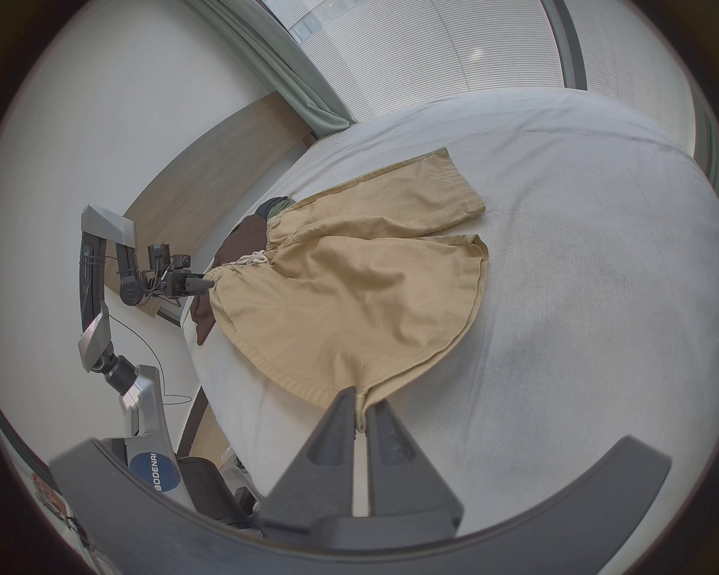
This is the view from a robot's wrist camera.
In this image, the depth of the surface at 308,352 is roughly 220 millimeters.
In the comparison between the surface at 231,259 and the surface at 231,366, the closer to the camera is the surface at 231,366.
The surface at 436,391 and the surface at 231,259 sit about 587 millimeters from each other.
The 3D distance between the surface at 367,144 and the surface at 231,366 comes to 779 millimeters.
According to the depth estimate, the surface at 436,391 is 154 millimeters from the camera.
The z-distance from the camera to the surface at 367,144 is 603 millimeters.
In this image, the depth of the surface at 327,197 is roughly 450 millimeters.
